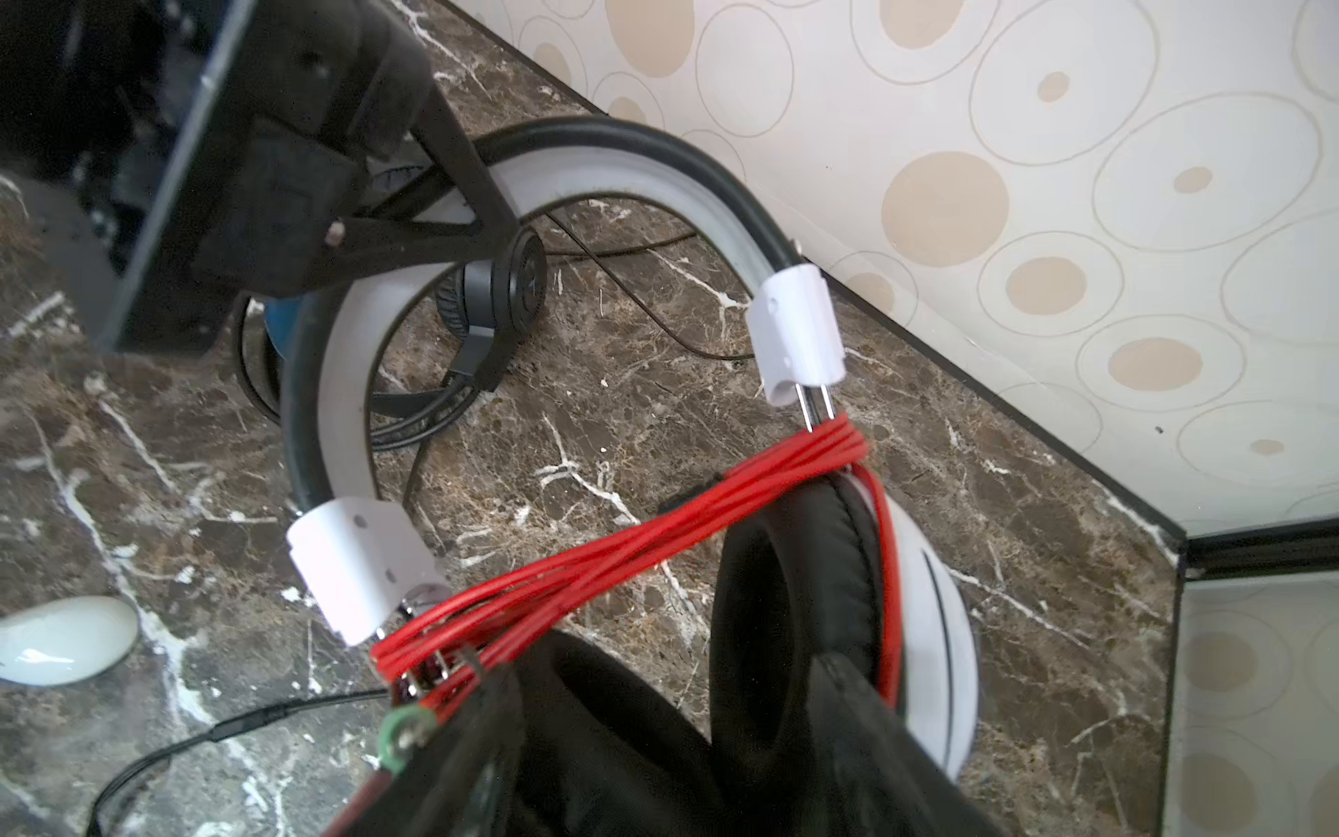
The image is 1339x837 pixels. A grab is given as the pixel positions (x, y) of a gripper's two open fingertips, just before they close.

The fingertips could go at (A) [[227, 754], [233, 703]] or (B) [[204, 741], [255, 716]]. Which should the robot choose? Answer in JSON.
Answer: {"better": "A", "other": "too_narrow"}

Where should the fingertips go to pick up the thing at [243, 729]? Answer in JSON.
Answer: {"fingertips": [[231, 696], [232, 762]]}

